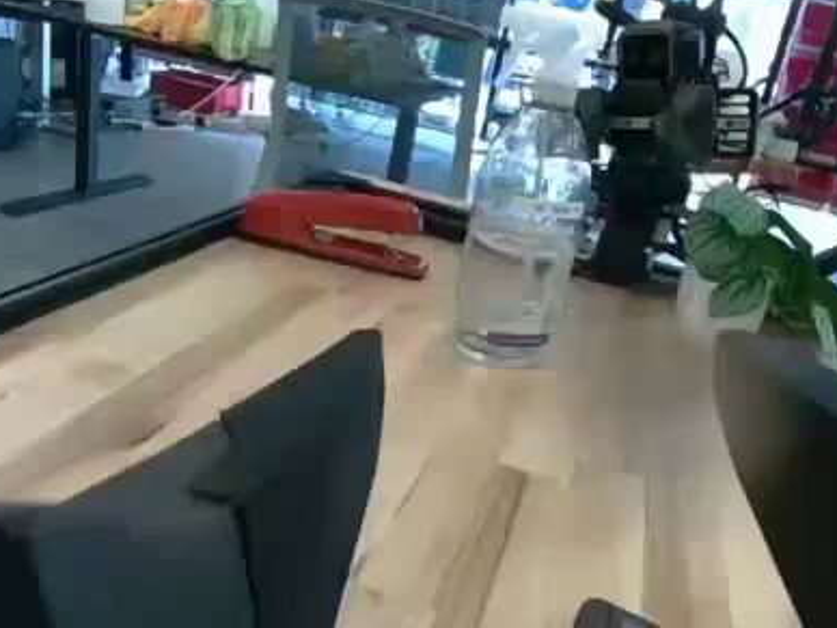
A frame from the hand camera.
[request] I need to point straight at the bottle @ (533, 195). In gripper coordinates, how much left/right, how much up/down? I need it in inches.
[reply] right: 1 in; down: 3 in
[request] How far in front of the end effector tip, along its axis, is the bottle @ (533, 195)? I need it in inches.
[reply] 13 in
